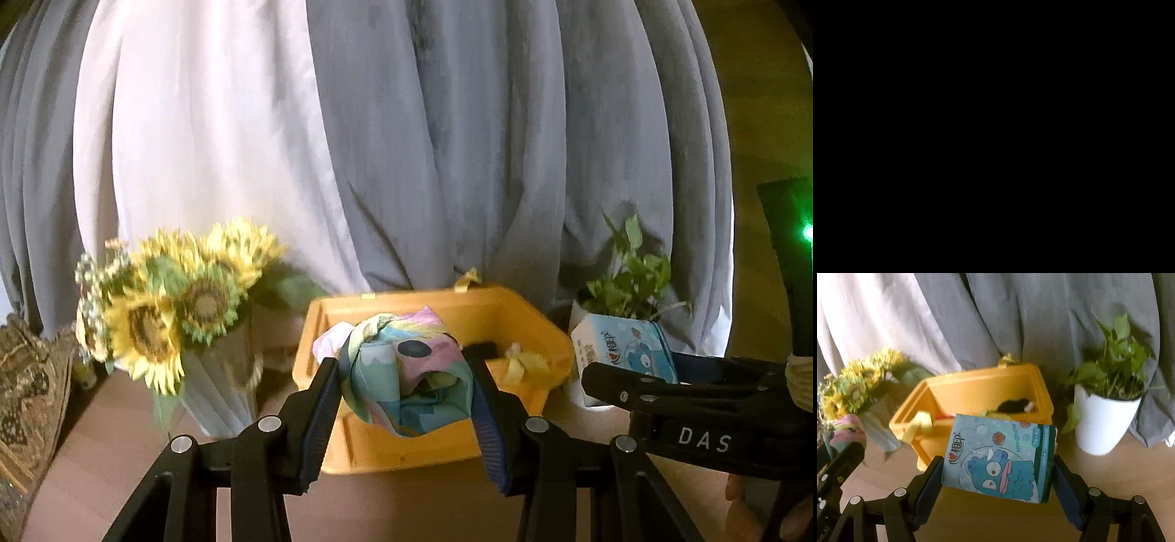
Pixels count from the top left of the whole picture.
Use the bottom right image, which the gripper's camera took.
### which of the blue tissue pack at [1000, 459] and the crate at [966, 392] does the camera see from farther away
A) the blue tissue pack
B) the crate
B

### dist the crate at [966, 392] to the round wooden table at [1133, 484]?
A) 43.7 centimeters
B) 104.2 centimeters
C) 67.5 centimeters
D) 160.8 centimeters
A

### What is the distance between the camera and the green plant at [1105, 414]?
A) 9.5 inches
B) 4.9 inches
A

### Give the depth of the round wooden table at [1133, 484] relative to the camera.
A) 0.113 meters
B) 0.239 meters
B

